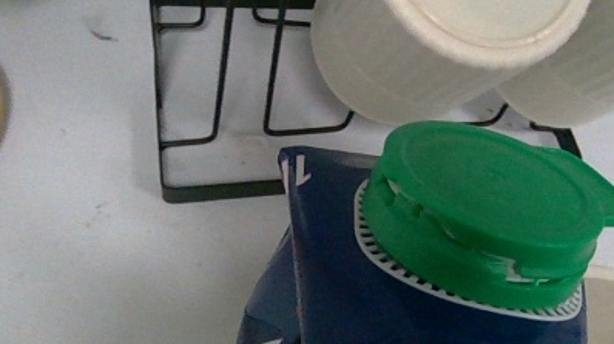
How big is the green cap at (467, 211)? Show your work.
Actual span ≈ 2.8 cm
Edge pixels: (368, 184), (595, 247)
Span in the image = √((595 − 368)² + (247 − 184)²) = 236 px
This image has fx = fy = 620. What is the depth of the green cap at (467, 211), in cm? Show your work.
Distance from the camera = focal length × actual span / span in the image = 620 × 2.8 / 236 = 7.4 cm
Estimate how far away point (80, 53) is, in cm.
31.5
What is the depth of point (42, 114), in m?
0.292
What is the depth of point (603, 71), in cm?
22.3
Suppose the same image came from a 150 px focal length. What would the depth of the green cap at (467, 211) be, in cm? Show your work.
Distance from the camera = focal length × actual span / span in the image = 150 × 2.8 / 236 = 1.8 cm
